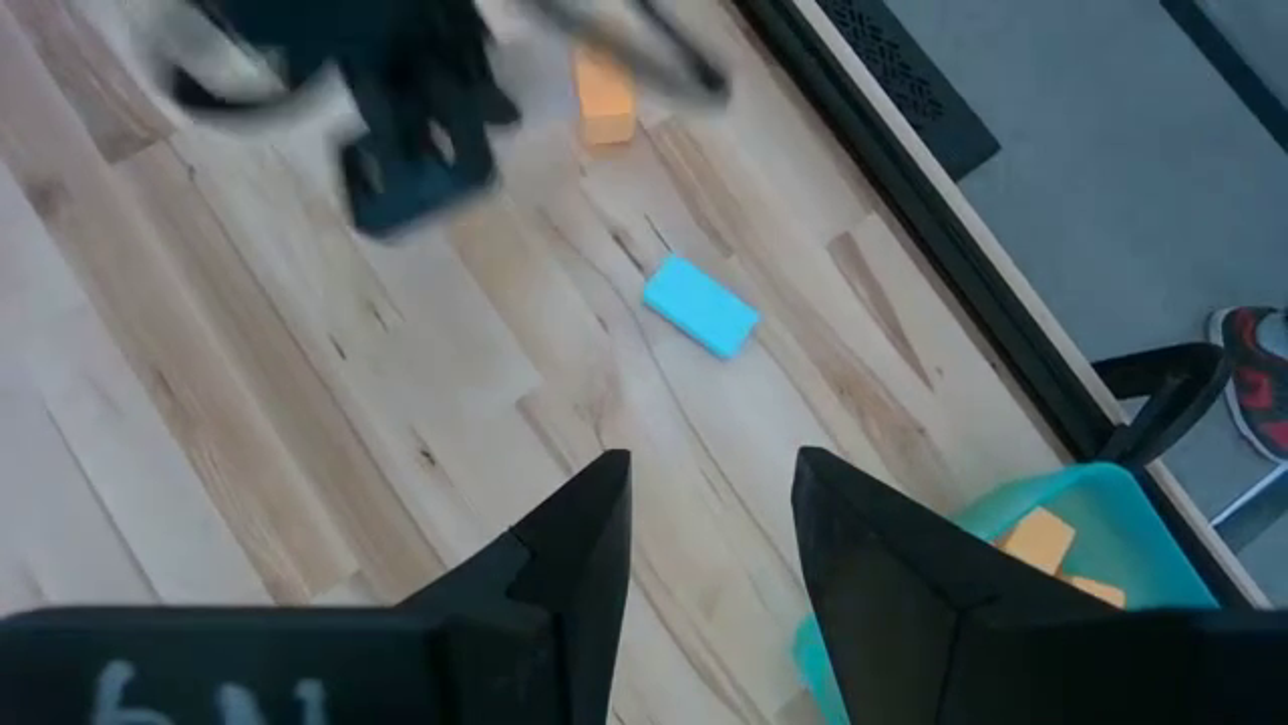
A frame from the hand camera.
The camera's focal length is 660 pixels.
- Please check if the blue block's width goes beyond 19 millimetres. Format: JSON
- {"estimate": true}
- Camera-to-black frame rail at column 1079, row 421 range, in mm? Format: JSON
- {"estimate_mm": 372}
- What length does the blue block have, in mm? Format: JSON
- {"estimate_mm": 62}
